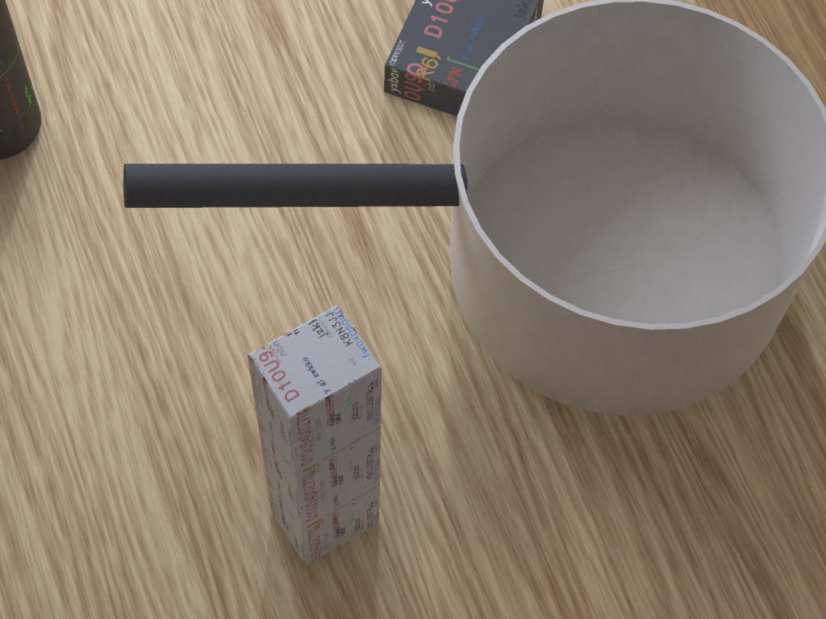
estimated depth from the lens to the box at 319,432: 75 cm
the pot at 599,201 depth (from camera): 99 cm
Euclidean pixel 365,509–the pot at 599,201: 24 cm
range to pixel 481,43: 101 cm
